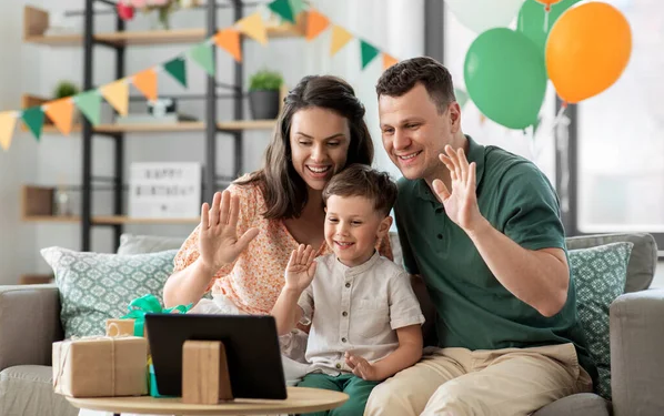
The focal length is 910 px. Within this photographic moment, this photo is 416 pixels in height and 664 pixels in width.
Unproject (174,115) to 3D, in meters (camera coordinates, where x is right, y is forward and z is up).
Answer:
(-0.77, 4.50, 0.45)

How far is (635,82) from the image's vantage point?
407 cm

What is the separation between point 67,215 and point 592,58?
2.90 m

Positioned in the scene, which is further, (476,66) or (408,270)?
(476,66)

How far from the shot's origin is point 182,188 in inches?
176

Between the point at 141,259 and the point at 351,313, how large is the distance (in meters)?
0.87

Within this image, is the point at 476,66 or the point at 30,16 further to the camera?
the point at 30,16

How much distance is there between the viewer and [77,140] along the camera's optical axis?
4.91m

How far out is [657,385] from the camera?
6.25ft

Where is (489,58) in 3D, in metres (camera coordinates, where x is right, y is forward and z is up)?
(0.54, 3.17, 0.52)

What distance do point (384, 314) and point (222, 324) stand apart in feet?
2.34

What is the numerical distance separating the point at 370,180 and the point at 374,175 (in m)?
0.03

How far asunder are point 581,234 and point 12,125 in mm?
2690

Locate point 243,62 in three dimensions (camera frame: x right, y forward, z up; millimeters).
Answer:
(-448, 4640, 738)

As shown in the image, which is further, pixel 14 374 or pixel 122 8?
pixel 122 8

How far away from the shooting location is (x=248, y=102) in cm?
465

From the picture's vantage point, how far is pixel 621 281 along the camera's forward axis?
2459mm

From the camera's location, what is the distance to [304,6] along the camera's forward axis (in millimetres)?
4378

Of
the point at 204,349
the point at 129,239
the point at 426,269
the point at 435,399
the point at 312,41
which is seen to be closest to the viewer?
the point at 204,349

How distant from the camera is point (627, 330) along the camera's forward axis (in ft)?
6.35

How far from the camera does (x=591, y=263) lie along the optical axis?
8.01ft

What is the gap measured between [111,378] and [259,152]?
310cm

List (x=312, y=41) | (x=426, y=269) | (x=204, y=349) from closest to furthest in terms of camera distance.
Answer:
(x=204, y=349)
(x=426, y=269)
(x=312, y=41)
